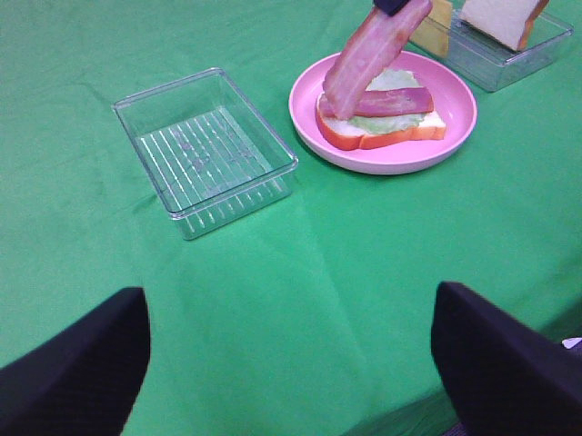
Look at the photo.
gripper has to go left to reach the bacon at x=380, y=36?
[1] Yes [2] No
2
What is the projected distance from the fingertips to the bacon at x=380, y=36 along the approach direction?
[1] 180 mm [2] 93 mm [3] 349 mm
3
